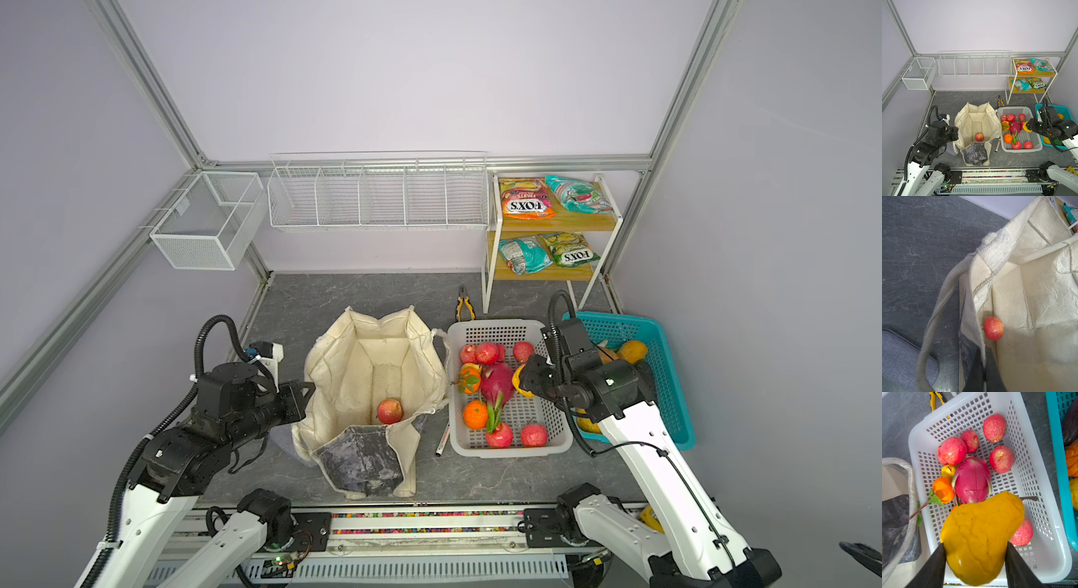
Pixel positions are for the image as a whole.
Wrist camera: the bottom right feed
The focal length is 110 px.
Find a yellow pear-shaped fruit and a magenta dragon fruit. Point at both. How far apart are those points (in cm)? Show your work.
Yellow pear-shaped fruit: at (979, 531), depth ~ 8.1 cm
Magenta dragon fruit: at (972, 480), depth ~ 23.3 cm
Gap across the image ~ 4.4 cm
Depth gap = 23.3 - 8.1 = 15.2 cm
Distance = sqrt(gap across the image**2 + depth gap**2) = sqrt(4.4**2 + 15.2**2) = 15.8 cm
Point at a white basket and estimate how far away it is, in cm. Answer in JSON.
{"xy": [1062, 553], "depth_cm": 16.7}
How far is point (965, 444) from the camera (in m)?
0.260
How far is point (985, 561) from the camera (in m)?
0.074
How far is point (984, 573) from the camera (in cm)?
7.3
